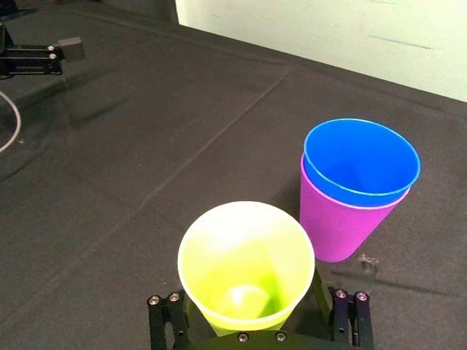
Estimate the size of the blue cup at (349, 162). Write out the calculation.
True size ≈ 6.2 cm
Endpoints: (304, 162), (419, 162)
Size in the image = 419 - 304 = 115 px
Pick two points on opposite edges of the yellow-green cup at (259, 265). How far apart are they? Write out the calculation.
True size ≈ 6.8 cm
Endpoints: (179, 274), (314, 259)
Size in the image = √((314 - 179)² + (274 - 259)²) = 136 px
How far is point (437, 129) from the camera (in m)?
0.320
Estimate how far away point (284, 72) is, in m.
0.416
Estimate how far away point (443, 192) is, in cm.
26.1
